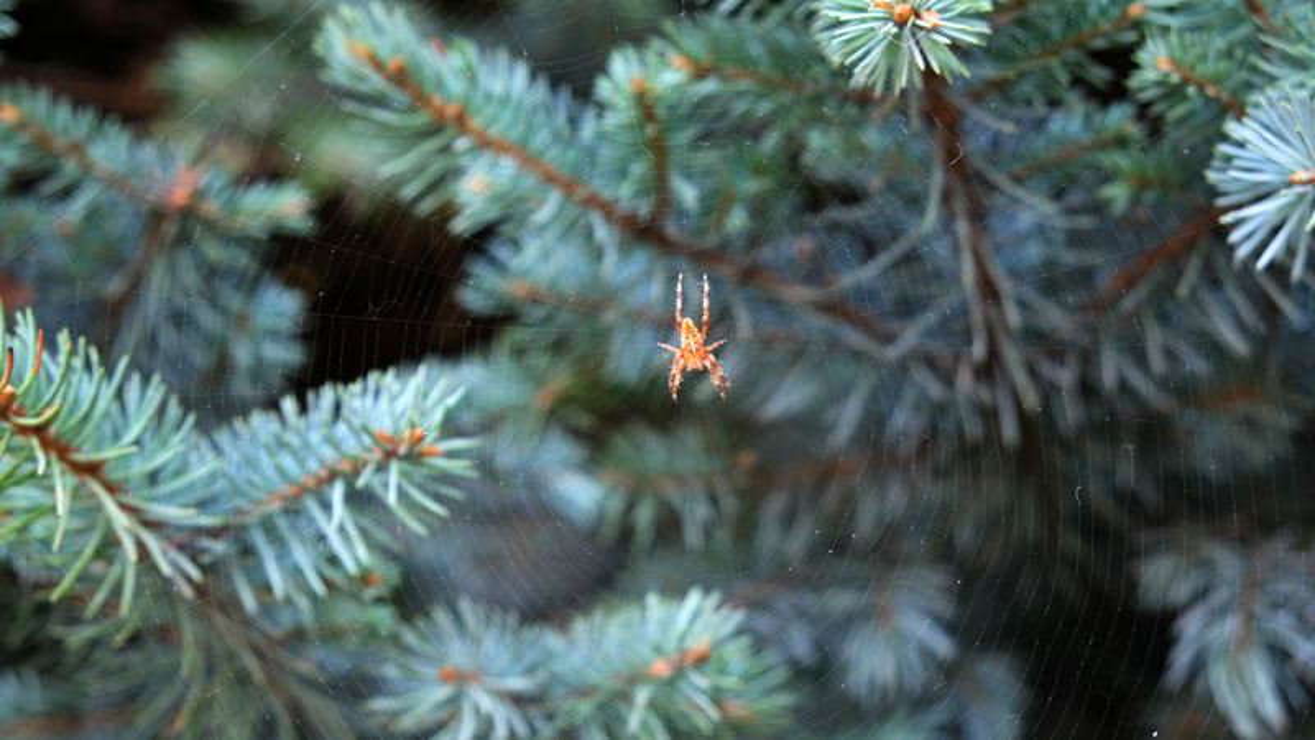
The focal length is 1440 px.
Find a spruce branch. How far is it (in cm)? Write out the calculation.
Position in the image: (978, 263)
Endpoints: (929, 73), (1015, 441)
Apparent size = √((1015 − 929)² + (441 − 73)²) = 378 px
Physical size ≈ 10.1 cm
Distance from the camera = focal length × physical size / apparent size = 1440 × 10.1 / 378 = 38.5 cm
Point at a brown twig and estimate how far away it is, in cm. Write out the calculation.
Position in the image: (613, 208)
Endpoints: (347, 45), (890, 336)
Apparent size = √((890 − 347)² + (336 − 45)²) = 616 px
Physical size ≈ 15.8 cm
Distance from the camera = focal length × physical size / apparent size = 1440 × 15.8 / 616 = 36.9 cm
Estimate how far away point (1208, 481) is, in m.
0.418
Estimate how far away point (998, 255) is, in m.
0.394
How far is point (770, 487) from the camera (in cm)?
45.2
